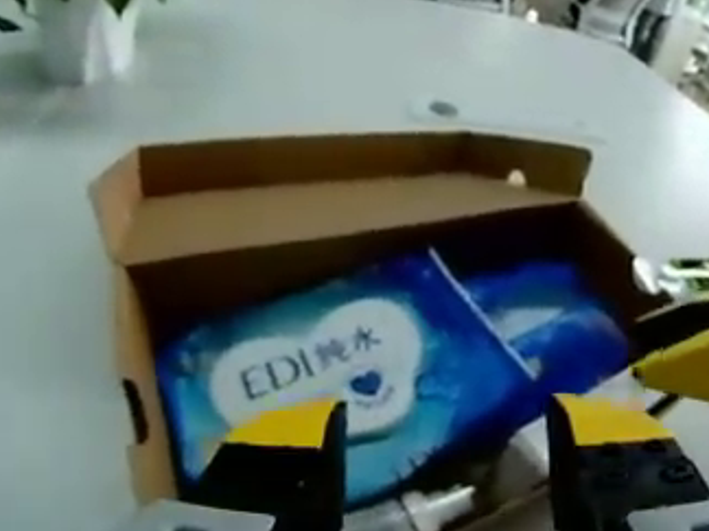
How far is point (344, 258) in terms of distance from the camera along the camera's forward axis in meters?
0.253

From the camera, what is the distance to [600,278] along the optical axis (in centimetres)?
27.8

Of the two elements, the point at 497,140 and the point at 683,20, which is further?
the point at 683,20

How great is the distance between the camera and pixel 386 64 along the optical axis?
0.627m

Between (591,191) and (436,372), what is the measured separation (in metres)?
0.361

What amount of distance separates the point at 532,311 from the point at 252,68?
0.480m

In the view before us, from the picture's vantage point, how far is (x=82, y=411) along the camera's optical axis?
0.239 metres

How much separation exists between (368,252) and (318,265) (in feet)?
0.095

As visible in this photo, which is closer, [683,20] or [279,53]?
[279,53]

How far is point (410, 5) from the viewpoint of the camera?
35.11 inches

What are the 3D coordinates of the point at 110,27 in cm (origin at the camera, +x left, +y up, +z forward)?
(31.5, 26.8, 45.7)

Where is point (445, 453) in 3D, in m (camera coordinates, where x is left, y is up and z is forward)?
(-0.039, -0.090, 0.204)

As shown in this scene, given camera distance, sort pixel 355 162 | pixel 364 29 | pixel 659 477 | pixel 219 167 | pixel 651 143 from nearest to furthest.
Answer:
pixel 659 477
pixel 219 167
pixel 355 162
pixel 651 143
pixel 364 29

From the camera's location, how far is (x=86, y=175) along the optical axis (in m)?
0.378

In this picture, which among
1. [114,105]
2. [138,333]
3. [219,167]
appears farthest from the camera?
[114,105]

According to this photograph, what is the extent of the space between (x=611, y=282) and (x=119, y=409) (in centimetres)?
32.1

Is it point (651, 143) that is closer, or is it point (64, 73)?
point (64, 73)

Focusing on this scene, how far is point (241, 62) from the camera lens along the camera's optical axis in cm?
57.4

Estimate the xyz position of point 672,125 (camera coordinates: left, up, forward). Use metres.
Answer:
(-0.573, 0.245, 0.670)

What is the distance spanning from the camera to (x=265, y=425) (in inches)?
4.00

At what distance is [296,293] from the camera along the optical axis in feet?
0.837

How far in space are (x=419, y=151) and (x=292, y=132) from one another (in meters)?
0.145

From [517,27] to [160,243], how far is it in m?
0.998
